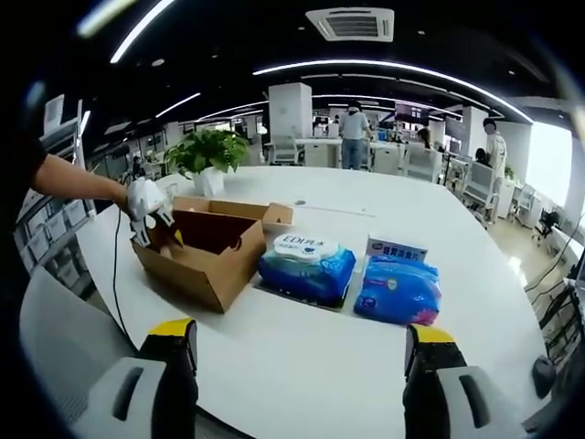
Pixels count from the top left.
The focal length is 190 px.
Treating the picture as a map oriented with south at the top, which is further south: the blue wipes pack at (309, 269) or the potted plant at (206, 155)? the potted plant
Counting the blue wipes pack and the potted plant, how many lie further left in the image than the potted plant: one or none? none
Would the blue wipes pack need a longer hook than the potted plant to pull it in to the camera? no
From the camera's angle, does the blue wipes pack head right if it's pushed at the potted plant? no
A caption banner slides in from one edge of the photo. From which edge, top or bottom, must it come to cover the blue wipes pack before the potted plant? bottom
